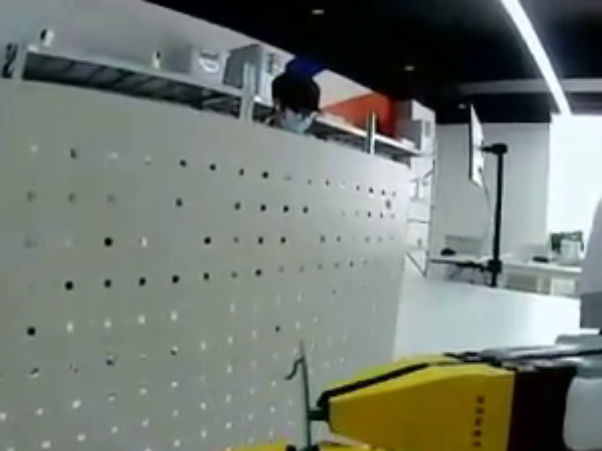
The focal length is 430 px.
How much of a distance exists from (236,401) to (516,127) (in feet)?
19.204

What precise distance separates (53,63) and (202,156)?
7.401ft

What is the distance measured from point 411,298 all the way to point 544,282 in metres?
2.657

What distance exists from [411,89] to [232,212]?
5002 millimetres

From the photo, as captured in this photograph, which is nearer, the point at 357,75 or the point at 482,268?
the point at 482,268

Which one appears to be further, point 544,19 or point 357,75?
point 357,75

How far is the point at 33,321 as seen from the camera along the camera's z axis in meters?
0.206

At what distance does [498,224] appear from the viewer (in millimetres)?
2078

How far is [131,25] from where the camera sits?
2.590m

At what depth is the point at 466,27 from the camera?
3.378 metres

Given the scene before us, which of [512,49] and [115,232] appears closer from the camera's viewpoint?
[115,232]

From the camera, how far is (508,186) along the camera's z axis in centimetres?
514.7

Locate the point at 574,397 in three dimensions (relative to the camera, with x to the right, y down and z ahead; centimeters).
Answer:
(7.3, 4.5, 8.9)

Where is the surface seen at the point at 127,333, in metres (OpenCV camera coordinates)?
(-0.112, 0.069, 0.254)

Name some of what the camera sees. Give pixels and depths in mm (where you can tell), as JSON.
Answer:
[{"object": "person", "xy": [294, 99]}, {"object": "hook assembly", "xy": [305, 395]}, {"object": "mounting plate", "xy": [11, 337], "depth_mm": 195}]

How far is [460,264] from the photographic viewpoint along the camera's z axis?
2.079 metres

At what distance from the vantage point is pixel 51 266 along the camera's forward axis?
0.215 m

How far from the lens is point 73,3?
7.400 ft
